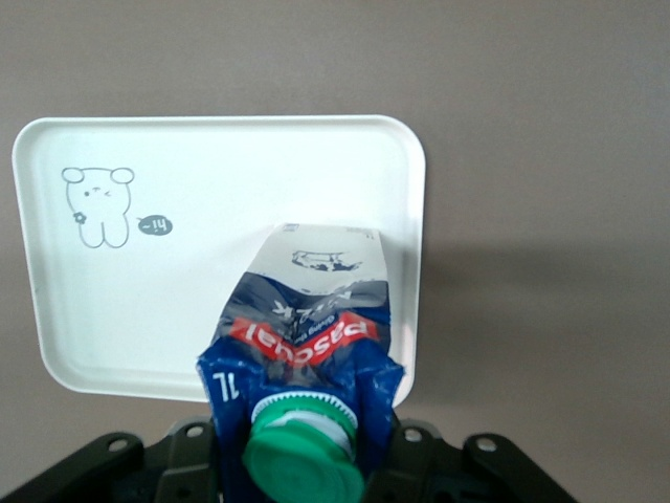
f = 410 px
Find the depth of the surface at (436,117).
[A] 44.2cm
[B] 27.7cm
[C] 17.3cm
[B]
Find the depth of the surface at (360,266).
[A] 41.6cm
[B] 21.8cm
[B]
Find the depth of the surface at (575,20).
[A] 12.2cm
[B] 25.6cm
[B]
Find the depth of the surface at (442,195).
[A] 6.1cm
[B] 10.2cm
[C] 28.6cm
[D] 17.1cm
[C]
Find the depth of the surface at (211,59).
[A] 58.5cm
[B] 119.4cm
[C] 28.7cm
[C]
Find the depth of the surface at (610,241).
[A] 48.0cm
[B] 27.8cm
[B]
